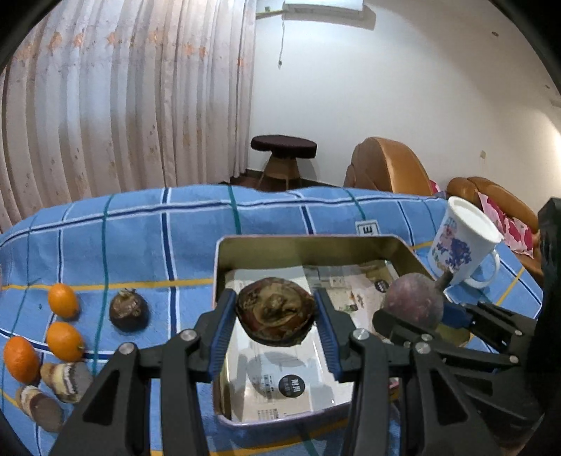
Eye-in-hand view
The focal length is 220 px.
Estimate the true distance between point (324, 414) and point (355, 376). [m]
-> 0.04 meters.
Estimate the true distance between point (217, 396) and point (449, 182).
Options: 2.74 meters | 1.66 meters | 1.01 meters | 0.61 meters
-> 2.74 meters
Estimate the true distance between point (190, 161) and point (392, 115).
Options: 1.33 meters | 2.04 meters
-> 2.04 meters
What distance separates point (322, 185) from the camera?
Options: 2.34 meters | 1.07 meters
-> 2.34 meters
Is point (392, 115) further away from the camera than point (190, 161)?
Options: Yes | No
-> Yes
